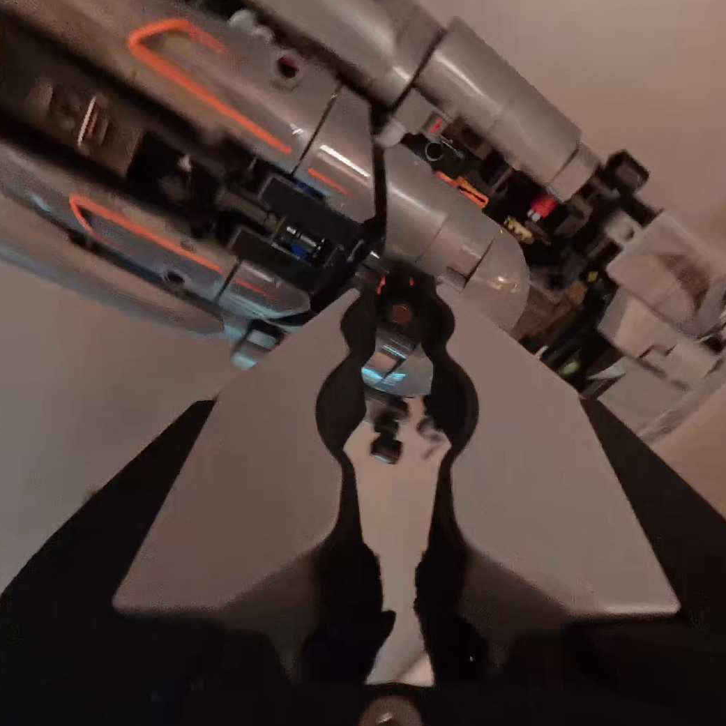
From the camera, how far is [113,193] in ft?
0.457

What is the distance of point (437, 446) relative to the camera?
279 mm

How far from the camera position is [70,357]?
0.258 m

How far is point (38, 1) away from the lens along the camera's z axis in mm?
114

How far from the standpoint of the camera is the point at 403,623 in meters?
0.365

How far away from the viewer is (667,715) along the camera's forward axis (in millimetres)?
51

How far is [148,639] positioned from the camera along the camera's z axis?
0.063 metres

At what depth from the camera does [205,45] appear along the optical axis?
4.79 inches

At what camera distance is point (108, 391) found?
0.267 metres
